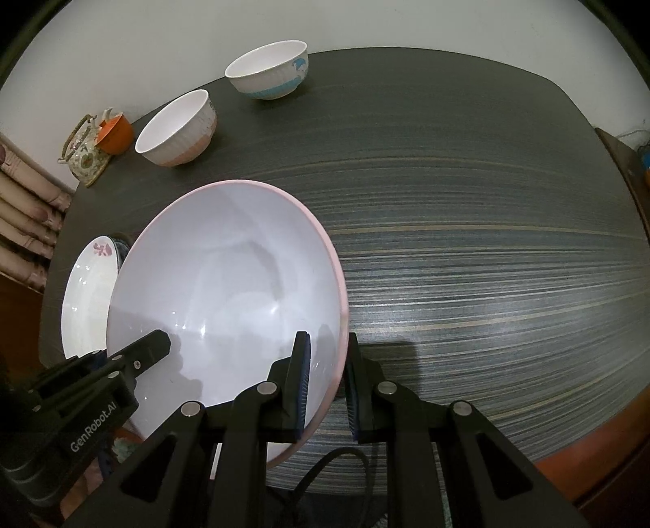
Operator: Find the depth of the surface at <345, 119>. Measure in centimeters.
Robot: approximately 23.8 cm
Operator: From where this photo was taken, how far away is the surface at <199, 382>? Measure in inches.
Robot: approximately 6.1 in
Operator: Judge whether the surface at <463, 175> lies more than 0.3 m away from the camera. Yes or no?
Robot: no
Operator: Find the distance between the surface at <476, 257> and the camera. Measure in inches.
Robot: approximately 6.6 in
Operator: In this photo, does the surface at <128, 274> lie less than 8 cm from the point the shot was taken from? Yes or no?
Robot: no
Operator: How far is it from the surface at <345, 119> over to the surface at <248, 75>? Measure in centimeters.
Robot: approximately 12.8 cm
